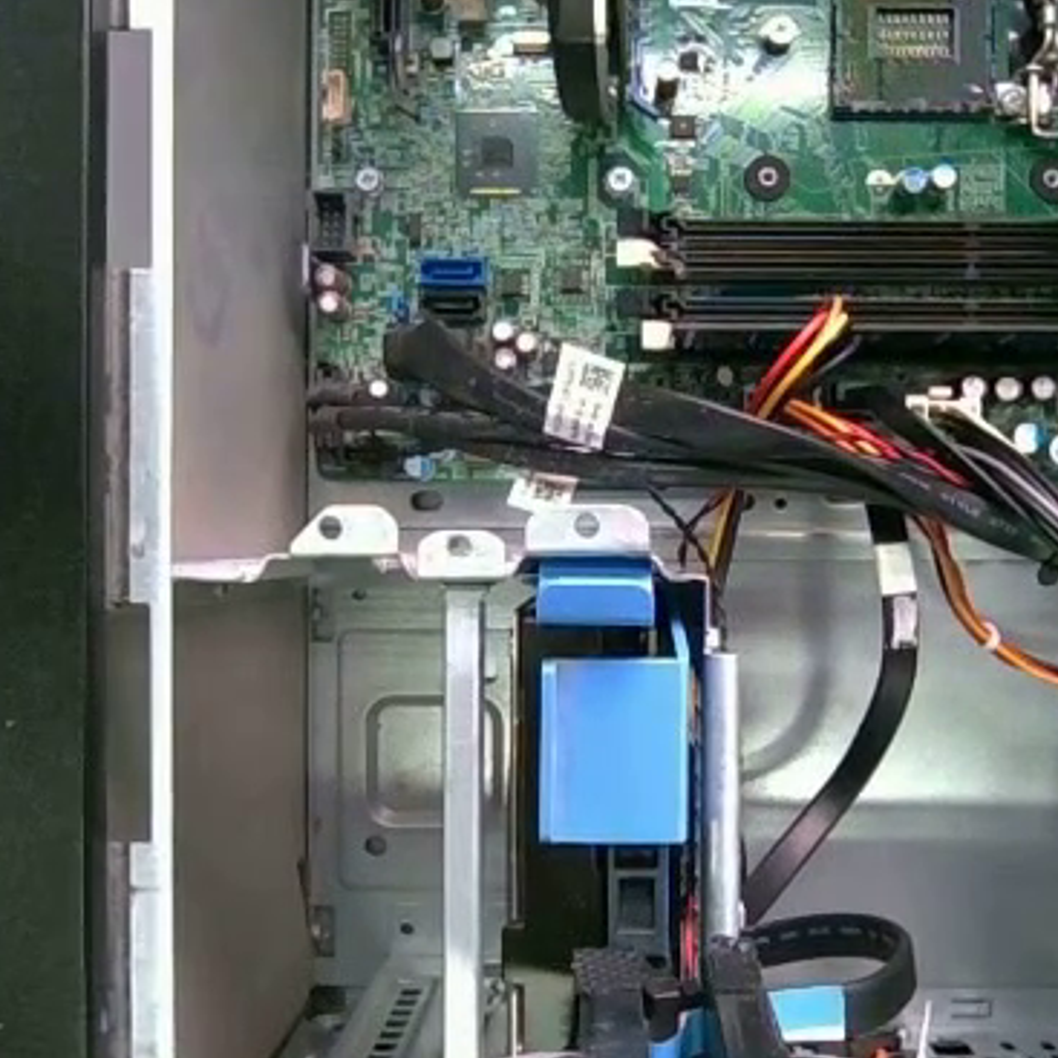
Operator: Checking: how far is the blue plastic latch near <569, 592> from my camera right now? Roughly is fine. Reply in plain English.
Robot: The blue plastic latch near <569, 592> sits 0.16m from the camera.
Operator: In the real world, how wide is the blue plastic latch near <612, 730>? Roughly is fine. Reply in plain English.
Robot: The true width of the blue plastic latch near <612, 730> is 0.02m.
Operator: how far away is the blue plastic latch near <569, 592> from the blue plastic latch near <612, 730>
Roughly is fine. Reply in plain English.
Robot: Taking depth into account, the blue plastic latch near <612, 730> and the blue plastic latch near <569, 592> are 0.02m apart.
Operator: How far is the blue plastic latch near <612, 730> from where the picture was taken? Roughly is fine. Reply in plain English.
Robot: Relative to the camera, the blue plastic latch near <612, 730> sits at a depth of 0.16m.
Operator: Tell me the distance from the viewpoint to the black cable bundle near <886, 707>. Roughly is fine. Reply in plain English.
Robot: The z-distance from the camera to the black cable bundle near <886, 707> is 0.26m.
